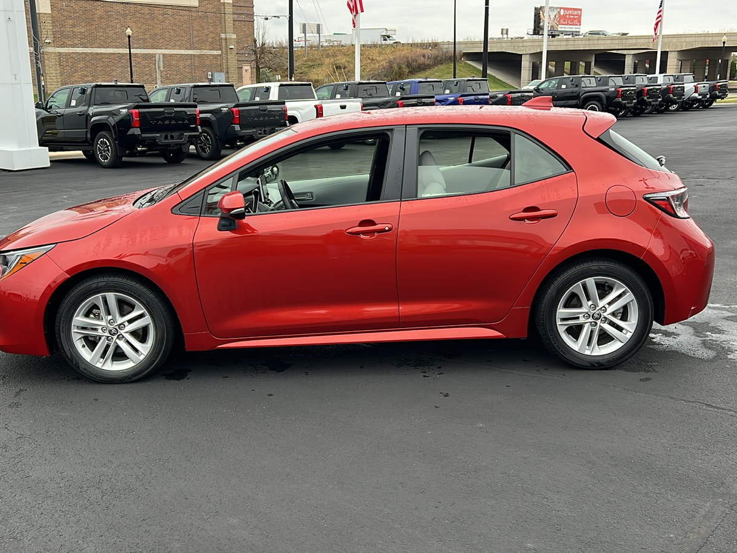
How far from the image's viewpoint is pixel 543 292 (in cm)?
499

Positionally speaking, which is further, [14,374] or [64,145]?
[64,145]

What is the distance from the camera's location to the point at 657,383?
4861 mm

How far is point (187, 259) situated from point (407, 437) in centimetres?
166

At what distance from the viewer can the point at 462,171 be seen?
5.02 metres

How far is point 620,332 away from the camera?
198 inches

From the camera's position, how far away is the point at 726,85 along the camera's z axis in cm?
5520

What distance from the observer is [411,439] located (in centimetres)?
410

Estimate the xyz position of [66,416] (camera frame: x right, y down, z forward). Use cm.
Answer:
(-166, 77, 441)

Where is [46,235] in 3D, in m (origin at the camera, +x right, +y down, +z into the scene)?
(-1.94, -0.25, 4.84)

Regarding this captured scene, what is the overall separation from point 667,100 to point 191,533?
4099cm

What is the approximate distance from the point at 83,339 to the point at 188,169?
13308 mm

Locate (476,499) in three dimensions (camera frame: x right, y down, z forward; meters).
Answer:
(0.46, 0.96, 3.50)

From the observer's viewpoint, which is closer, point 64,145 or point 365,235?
point 365,235

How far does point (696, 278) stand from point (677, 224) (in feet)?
1.16

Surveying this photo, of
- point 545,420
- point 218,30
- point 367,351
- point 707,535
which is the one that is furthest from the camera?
point 218,30

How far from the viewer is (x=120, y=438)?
13.5ft

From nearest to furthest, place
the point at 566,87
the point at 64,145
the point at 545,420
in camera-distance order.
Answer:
the point at 545,420
the point at 64,145
the point at 566,87

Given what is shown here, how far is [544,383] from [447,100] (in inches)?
988

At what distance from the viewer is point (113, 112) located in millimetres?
18290

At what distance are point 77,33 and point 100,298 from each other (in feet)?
188

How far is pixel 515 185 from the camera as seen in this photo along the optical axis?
494cm

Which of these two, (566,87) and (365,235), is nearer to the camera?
(365,235)
